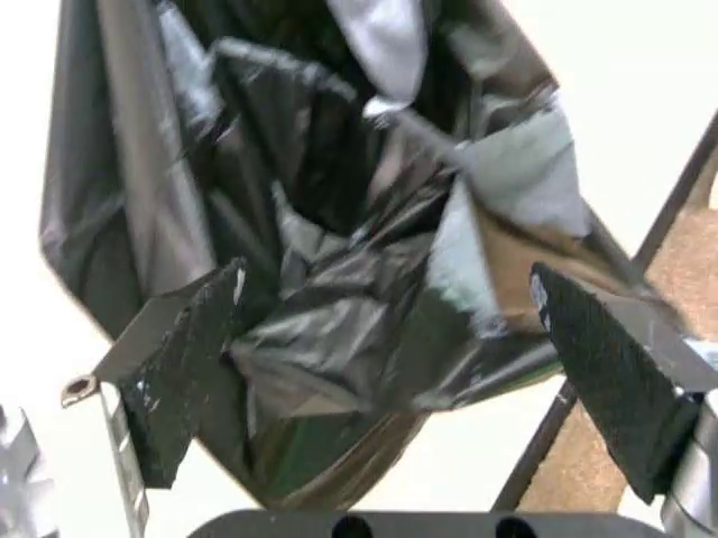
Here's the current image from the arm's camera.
Please verify whether the lens is less than 74 cm from the spot at pixel (405, 499).
=> yes
Distance of the spot at pixel (140, 25) from the lens?
=> ~18.0 cm
The spot at pixel (29, 224) and the spot at pixel (454, 480): which one is nearer to the camera?
=> the spot at pixel (29, 224)
Estimate the distance from the camera to the spot at pixel (622, 184).
=> ~62.5 cm
Which is the more distant of the spot at pixel (664, 150) and the spot at pixel (19, 226)?
=> the spot at pixel (664, 150)
